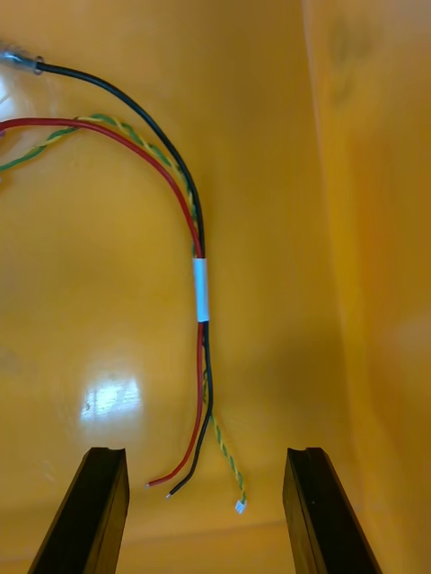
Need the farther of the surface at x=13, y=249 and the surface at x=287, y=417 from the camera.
the surface at x=287, y=417
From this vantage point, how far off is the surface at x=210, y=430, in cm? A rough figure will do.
16 cm
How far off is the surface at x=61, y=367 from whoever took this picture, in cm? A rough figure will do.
14 cm
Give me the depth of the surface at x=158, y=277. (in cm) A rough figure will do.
13 cm
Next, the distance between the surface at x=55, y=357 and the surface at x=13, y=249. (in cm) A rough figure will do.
5 cm
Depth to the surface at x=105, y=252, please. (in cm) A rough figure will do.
12 cm
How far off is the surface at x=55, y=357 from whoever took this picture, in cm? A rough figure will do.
14 cm
